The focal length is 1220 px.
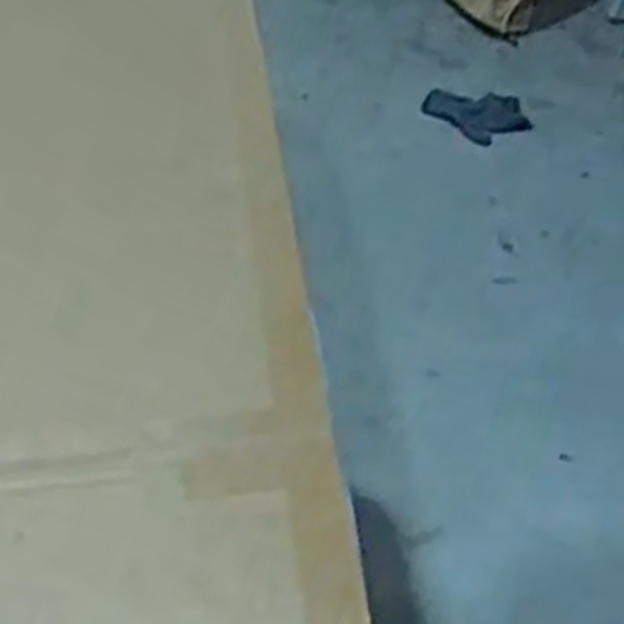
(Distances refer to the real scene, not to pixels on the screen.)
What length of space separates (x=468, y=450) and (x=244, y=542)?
97.4cm

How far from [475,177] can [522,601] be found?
71.5 centimetres

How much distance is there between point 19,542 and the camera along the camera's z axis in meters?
0.512

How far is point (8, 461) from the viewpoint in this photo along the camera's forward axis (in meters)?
0.538

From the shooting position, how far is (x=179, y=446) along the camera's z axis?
53.1 cm

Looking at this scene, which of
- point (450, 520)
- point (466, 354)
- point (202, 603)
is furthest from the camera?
point (466, 354)

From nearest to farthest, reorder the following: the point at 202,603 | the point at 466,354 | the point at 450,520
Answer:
1. the point at 202,603
2. the point at 450,520
3. the point at 466,354

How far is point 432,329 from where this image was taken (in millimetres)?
1587

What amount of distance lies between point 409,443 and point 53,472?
3.109 feet

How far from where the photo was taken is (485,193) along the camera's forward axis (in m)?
1.783

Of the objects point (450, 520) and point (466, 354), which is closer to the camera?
point (450, 520)

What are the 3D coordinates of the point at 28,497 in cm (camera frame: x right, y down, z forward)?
(-12.2, 8.0, 52.4)

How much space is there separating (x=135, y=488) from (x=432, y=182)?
130.9 centimetres

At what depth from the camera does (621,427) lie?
4.877 ft

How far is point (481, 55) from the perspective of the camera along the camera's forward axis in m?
1.988

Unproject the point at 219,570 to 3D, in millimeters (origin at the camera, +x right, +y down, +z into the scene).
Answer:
(-38, 107, 502)

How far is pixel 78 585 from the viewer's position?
49.9 cm

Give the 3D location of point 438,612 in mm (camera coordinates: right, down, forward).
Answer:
(134, 319, 1286)

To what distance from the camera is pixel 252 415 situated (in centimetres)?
54.5

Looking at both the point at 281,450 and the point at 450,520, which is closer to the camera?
the point at 281,450

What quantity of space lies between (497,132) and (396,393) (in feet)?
1.835

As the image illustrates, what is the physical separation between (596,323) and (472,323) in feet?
0.538

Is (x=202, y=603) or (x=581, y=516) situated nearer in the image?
(x=202, y=603)
